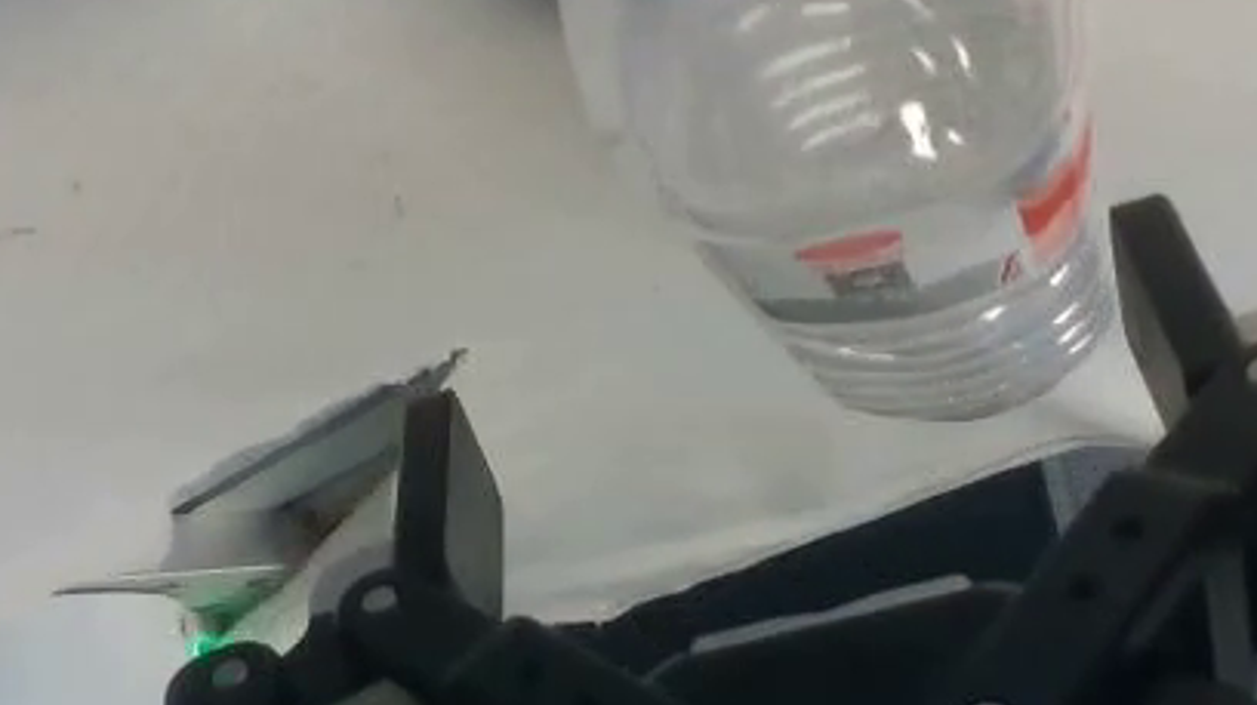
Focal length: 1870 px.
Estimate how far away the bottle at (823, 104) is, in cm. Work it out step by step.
True span ≈ 5.7 cm
Edge pixels: (623, 132), (1081, 69)
Apparent span = √((1081 - 623)² + (132 - 69)²) = 462 px
Distance from the camera = focal length · true span / apparent span = 1870 · 5.7 / 462 = 23.1 cm
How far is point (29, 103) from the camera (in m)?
0.293
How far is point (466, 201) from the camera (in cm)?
37.3
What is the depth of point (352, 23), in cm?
28.9
